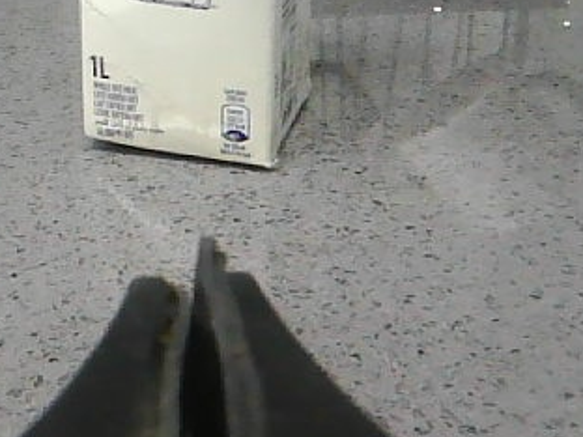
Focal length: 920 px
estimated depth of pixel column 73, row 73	42 cm.
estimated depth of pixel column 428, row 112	39 cm.
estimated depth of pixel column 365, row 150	36 cm.
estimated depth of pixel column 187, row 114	33 cm.
